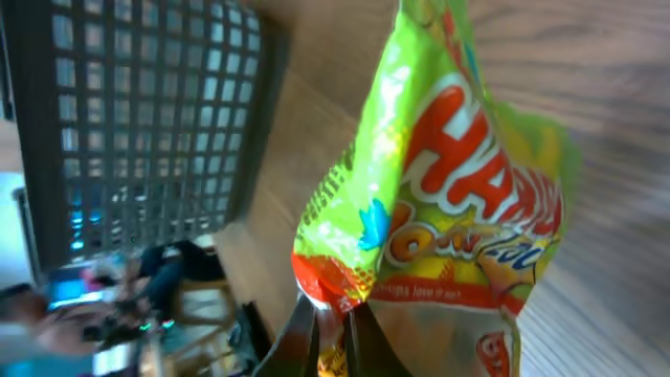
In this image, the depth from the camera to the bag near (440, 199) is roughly 10 centimeters.
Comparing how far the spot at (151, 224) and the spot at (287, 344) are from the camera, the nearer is the spot at (287, 344).
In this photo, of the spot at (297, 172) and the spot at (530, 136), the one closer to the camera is the spot at (530, 136).
